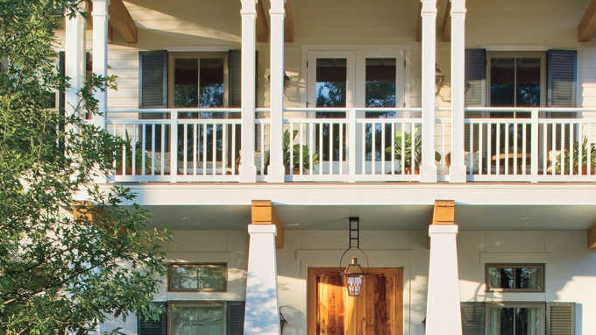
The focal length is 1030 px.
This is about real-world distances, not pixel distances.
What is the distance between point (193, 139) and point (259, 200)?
1872 millimetres

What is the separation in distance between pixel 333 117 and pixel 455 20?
119 inches

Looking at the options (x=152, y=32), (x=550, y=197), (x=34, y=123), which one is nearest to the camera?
(x=34, y=123)

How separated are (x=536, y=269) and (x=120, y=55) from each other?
23.0ft

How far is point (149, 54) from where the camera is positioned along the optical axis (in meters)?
15.5

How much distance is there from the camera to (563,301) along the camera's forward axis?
14.8 meters

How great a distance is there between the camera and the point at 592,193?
13.1 meters

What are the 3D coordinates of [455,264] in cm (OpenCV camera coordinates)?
(202, 124, 1314)

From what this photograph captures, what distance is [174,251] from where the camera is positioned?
15.1 m

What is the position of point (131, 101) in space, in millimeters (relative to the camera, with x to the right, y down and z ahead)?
(-2495, -992, 15611)

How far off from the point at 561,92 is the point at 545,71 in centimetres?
44

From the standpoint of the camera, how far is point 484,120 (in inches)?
517

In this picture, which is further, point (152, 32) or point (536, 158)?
point (152, 32)

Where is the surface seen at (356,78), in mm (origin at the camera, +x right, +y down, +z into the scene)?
(874, -1329, 15441)

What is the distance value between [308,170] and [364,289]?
2.65 metres

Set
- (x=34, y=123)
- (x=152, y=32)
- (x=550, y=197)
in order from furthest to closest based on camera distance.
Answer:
1. (x=152, y=32)
2. (x=550, y=197)
3. (x=34, y=123)

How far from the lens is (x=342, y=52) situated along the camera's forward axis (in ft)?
50.8

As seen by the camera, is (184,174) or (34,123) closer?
(34,123)

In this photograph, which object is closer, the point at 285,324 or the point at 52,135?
the point at 52,135

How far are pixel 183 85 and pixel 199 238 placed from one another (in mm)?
2352

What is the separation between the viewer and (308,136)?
15.0 m

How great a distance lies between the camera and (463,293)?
15.0 meters

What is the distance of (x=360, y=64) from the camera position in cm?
1546
